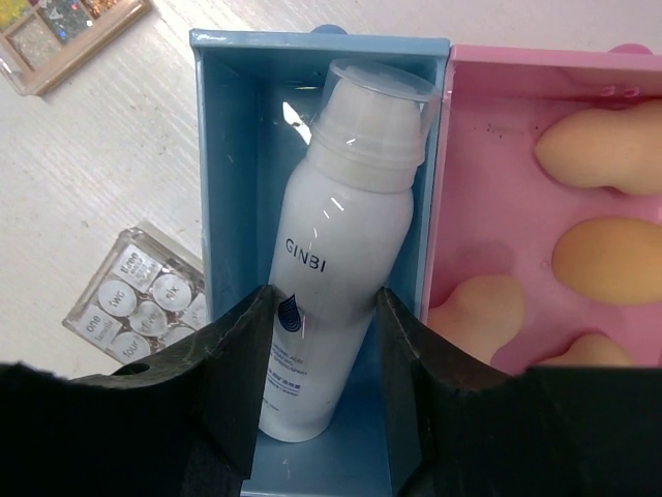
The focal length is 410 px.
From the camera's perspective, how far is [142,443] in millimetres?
54

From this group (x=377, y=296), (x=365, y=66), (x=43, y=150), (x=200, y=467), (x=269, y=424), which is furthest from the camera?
(x=43, y=150)

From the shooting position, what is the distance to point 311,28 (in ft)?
0.59

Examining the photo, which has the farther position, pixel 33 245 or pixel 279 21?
pixel 33 245

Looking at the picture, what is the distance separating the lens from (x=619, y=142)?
0.518 feet

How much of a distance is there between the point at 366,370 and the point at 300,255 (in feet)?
0.34

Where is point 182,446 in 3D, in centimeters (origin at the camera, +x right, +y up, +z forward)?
(-2.4, -3.1, 6.2)

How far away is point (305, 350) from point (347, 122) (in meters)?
0.08

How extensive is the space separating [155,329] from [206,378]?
16.0 cm

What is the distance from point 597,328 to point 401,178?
161 mm

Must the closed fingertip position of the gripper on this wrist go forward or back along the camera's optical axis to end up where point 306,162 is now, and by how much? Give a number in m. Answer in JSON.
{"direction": "back", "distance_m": 0.023}

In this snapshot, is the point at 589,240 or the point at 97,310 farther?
the point at 97,310

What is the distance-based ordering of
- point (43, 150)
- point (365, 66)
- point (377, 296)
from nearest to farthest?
point (365, 66) < point (377, 296) < point (43, 150)

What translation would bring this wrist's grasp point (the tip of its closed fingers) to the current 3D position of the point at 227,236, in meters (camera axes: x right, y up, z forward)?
(-0.037, 0.022, 0.006)

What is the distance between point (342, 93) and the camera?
0.369 feet

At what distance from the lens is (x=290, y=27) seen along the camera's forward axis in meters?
0.18

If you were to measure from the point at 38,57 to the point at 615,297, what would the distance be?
0.28 m

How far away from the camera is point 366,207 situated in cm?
12.0

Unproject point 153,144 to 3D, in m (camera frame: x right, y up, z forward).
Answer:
(-0.090, 0.049, 0.195)

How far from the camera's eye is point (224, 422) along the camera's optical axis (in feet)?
0.26

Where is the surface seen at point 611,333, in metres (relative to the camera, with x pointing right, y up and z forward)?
(0.142, -0.046, 0.210)

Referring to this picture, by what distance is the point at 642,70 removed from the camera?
0.373 feet

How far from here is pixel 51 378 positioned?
37 mm

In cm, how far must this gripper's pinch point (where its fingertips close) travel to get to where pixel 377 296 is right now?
2.1

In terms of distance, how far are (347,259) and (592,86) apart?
0.349ft

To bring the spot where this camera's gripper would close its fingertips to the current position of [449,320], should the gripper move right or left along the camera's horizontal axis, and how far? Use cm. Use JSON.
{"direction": "right", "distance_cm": 5.5}
